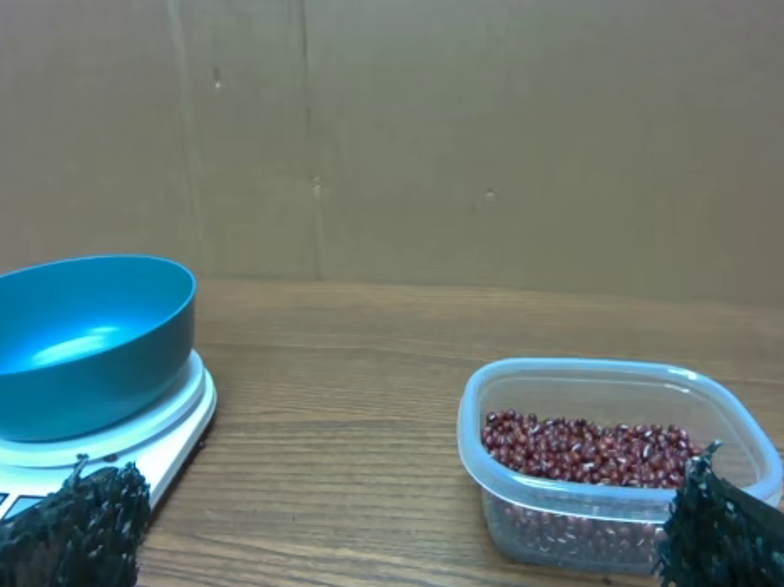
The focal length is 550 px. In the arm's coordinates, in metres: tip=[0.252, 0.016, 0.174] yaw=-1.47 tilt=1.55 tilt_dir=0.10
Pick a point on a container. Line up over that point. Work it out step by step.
Container: at (579, 525)
Going straight down, the gripper lands: below the picture
Error right in the picture ≈ 0.080 m
Error up in the picture ≈ 0.117 m
Picture right, in the arm's axes = (cos(yaw), sin(yaw)) = (cos(-1.47), sin(-1.47)) = (0.101, -0.995)
Picture up, in the arm's axes = (-sin(yaw), cos(yaw)) = (0.995, 0.101)
Move = error right × picture right + error up × picture up = 0.080 × (0.101, -0.995) + 0.117 × (0.995, 0.101) = (0.124, -0.068) m
Target = tip + move = (0.252, 0.016) + (0.124, -0.068) = (0.376, -0.052) m
Distance to move = √(0.124² + (-0.068)²) = 0.141 m
Already lined up (within 0.02 m)? 0.141 ≥ 0.02, so no
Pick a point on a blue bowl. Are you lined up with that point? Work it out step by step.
Blue bowl: at (47, 340)
Going straight down, the gripper lands: below the picture
Error right in the picture ≈ -0.277 m
Error up in the picture ≈ 0.281 m
Picture right, in the arm's axes = (cos(yaw), sin(yaw)) = (cos(-1.47), sin(-1.47)) = (0.101, -0.995)
Picture up, in the arm's axes = (-sin(yaw), cos(yaw)) = (0.995, 0.101)
Move = error right × picture right + error up × picture up = -0.277 × (0.101, -0.995) + 0.281 × (0.995, 0.101) = (0.252, 0.304) m
Target = tip + move = (0.252, 0.016) + (0.252, 0.304) = (0.504, 0.320) m
Distance to move = √(0.252² + 0.304²) = 0.395 m
Lined up (within 0.02 m)? 0.395 ≥ 0.02, so no
